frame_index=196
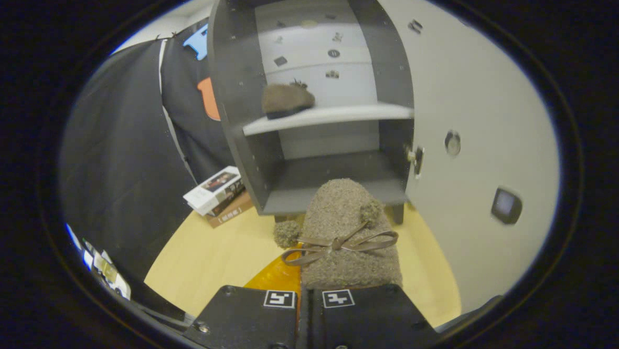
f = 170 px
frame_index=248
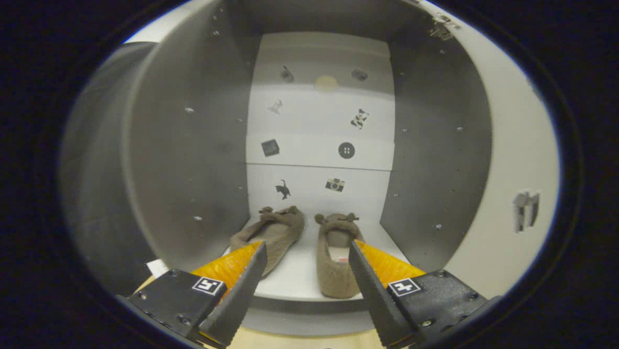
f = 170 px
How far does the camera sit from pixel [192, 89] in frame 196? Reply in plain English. From the lens, pixel [192, 89] in frame 196 is about 63.1 cm away.
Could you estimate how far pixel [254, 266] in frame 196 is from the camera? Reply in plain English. In camera coordinates, pixel [254, 266] in frame 196 has a depth of 36.8 cm.
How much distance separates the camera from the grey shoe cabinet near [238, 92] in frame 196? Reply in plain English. From where the picture was taken, the grey shoe cabinet near [238, 92] in frame 196 is about 30.4 cm away.
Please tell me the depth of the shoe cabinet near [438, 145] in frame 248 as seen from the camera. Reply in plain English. The shoe cabinet near [438, 145] in frame 248 has a depth from the camera of 20.9 cm.
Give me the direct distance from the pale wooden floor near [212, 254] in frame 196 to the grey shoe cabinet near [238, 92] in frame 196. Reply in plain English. A string stretched from the pale wooden floor near [212, 254] in frame 196 to the grey shoe cabinet near [238, 92] in frame 196 would measure 52.5 cm.
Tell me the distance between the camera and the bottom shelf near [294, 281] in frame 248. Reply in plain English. The distance from the camera to the bottom shelf near [294, 281] in frame 248 is 19.0 cm.
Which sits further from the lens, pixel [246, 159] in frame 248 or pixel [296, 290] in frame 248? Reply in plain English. Between pixel [296, 290] in frame 248 and pixel [246, 159] in frame 248, the one lying at greater depth is pixel [246, 159] in frame 248.
